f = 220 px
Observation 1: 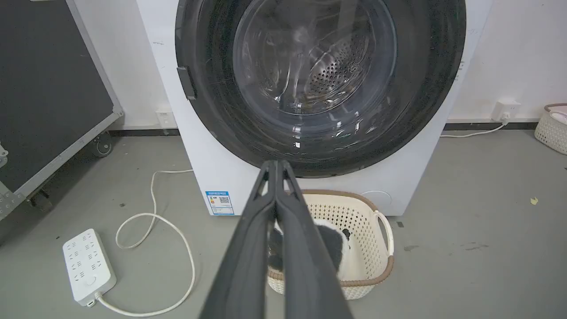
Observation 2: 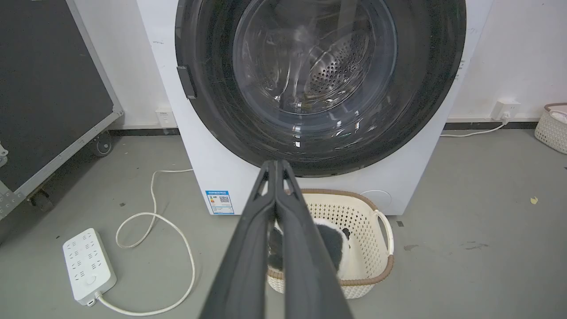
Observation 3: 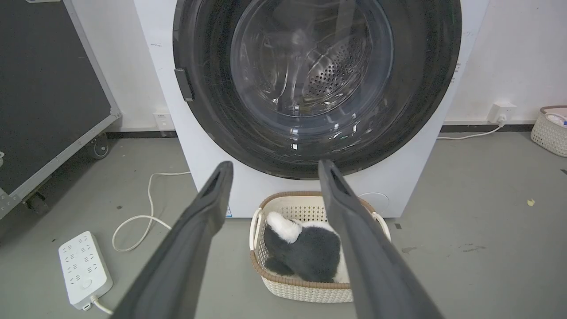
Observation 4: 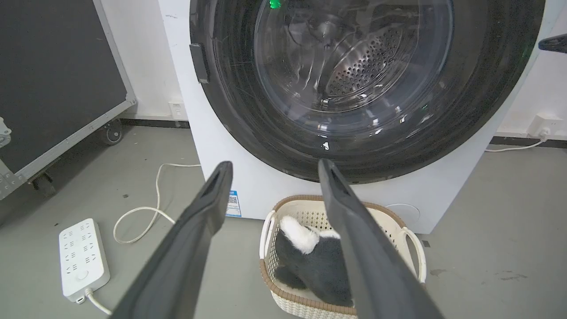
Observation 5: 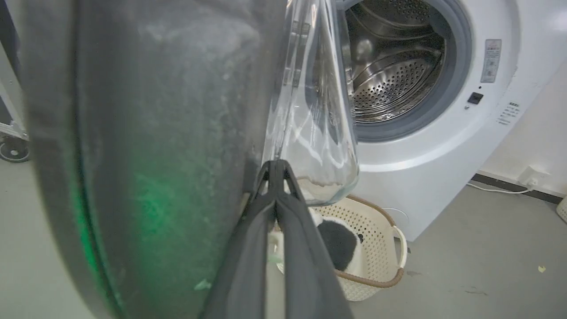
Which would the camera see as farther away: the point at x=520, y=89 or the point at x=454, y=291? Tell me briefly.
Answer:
That would be the point at x=454, y=291.
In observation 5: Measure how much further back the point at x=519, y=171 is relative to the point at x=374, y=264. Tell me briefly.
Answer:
By about 43.9 cm.
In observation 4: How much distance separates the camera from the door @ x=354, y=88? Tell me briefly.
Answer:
Approximately 41.0 cm.
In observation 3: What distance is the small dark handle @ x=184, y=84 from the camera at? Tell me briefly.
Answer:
Roughly 39.9 cm.
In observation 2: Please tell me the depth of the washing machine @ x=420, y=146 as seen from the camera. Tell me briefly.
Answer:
50.2 cm.
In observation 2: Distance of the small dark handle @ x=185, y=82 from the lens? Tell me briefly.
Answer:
Roughly 40.0 cm.
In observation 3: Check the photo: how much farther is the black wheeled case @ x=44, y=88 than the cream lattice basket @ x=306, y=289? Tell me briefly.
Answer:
By about 30.4 cm.
